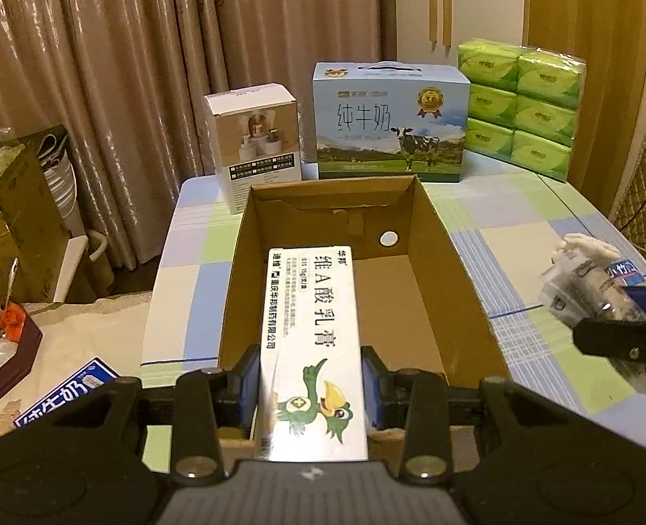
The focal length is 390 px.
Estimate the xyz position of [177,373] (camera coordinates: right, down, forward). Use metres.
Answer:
(-0.168, 0.128, 0.422)

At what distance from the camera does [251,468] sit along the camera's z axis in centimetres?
6.1

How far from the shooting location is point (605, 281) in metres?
0.17

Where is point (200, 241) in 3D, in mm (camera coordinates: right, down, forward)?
(-197, -34, 612)

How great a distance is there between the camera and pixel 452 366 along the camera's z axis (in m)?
0.38

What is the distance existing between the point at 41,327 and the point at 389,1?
5.330ft

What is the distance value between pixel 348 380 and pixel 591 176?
1.17m

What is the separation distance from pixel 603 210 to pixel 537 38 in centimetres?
67.1

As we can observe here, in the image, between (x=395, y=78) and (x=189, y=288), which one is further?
(x=395, y=78)

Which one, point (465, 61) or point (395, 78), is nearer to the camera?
point (395, 78)

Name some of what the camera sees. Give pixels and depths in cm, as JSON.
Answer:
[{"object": "open carton", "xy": [434, 261], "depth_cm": 43.3}, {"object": "white ointment box", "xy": [309, 345], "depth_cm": 14.6}]

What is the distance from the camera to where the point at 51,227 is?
108.7 cm

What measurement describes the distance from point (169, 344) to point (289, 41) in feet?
4.12

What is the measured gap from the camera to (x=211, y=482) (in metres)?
0.06

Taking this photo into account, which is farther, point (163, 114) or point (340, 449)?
point (163, 114)

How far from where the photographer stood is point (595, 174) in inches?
37.40

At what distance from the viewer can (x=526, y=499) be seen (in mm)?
48

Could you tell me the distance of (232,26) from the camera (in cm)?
124.3
